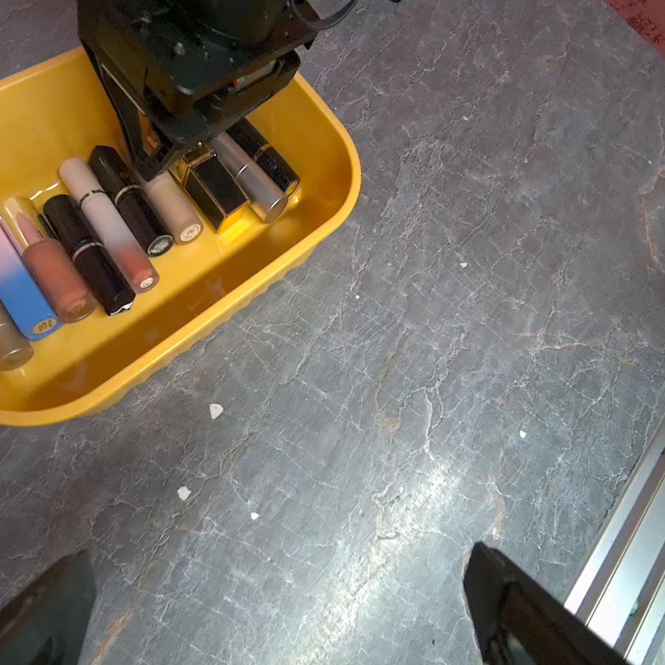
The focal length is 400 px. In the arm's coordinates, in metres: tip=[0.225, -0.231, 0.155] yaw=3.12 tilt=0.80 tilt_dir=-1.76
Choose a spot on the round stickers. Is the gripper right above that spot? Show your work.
Round stickers: pixel (189, 232)
Going straight down, the gripper lands at: (237, 519)
Offset right in the image ≈ -0.039 m
Offset up in the image ≈ 0.165 m
Image right, in the arm's axes = (cos(yaw), sin(yaw)) = (cos(3.12), sin(3.12)) = (-1.000, 0.022)
Image up, in the arm's axes = (-sin(yaw), cos(yaw)) = (-0.022, -1.000)
Move = offset right × image right + offset up × image up = -0.039 × (-1.000, 0.022) + 0.165 × (-0.022, -1.000) = (0.035, -0.166) m
Goal = tip + move = (0.225, -0.231) + (0.035, -0.166) = (0.260, -0.397) m
Distance to move = √(0.035² + (-0.166)²) = 0.170 m
Lined up (within 0.02 m)? 0.170 ≥ 0.02, so no
